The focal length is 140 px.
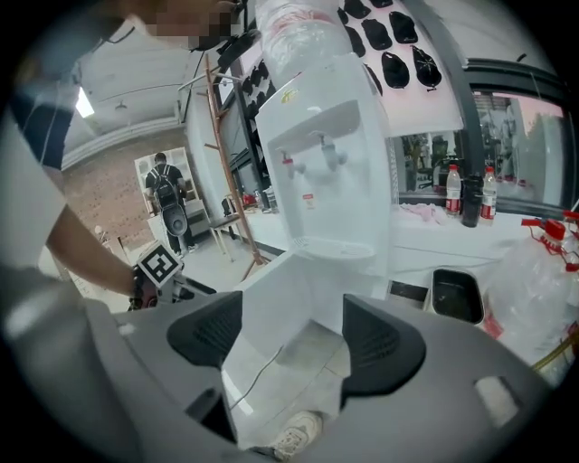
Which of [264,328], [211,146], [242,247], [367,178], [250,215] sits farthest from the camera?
[242,247]

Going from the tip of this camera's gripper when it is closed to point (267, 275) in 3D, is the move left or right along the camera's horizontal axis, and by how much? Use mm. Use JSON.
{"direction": "left", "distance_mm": 68}

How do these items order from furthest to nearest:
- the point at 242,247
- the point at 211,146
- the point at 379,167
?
the point at 242,247 → the point at 211,146 → the point at 379,167

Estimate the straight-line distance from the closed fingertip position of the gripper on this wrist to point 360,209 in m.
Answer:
0.24

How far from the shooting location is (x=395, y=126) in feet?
1.76

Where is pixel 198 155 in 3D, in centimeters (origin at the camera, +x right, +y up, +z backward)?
(-163.3, 126.4, -192.1)

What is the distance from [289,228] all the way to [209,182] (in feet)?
7.12

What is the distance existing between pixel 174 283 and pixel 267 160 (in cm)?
37.2

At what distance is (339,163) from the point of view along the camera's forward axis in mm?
263

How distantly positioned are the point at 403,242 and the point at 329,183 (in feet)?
1.48

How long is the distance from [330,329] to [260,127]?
0.78m

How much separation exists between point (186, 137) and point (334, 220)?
3569 mm

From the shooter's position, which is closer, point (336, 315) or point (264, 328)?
point (264, 328)

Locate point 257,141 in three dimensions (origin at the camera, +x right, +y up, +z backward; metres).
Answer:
(-0.375, 0.919, -1.268)

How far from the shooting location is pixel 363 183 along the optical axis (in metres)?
0.24

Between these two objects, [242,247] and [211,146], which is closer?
[211,146]

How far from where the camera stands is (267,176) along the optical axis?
1435mm

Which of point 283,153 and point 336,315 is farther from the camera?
point 336,315

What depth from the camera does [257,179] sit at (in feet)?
4.70

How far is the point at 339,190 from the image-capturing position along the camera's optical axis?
0.949ft

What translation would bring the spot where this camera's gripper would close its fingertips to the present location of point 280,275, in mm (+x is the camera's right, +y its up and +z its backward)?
(-34, -94, -311)

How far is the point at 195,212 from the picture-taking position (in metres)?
2.30

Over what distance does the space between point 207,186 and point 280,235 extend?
1876 mm

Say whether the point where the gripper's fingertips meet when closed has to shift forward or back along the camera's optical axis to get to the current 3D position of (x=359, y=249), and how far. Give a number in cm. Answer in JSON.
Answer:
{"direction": "forward", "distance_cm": 18.4}

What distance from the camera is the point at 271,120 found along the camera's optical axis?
0.938 feet

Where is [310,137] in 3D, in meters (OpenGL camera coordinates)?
(0.038, 0.200, -0.262)

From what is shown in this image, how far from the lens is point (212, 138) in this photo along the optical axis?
1.72 m
